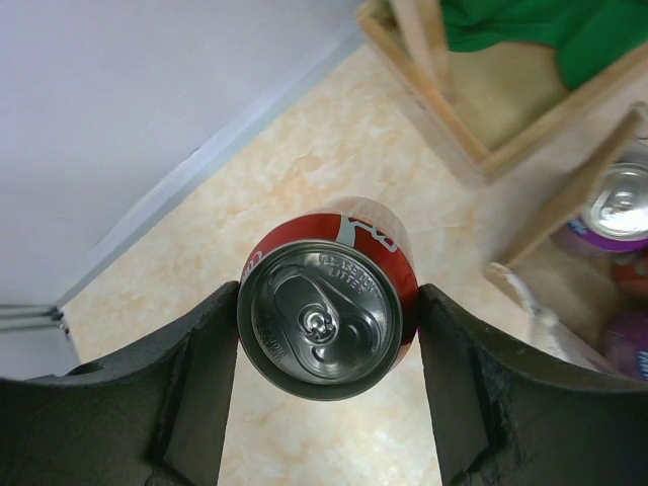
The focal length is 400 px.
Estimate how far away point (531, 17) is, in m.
0.388
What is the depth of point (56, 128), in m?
0.411
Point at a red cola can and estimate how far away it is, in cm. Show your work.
Pixel: (329, 291)
Edges: (309, 212), (345, 397)
Span in the image = sqrt((345 - 309)**2 + (397 - 212)**2) = 188 px
Actual span ~ 6.1 cm
Distance from the camera = focal length * actual span / span in the image = 400 * 6.1 / 188 = 13.0 cm
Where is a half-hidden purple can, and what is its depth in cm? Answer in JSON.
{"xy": [611, 225], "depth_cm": 26.9}
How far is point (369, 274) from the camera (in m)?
0.117
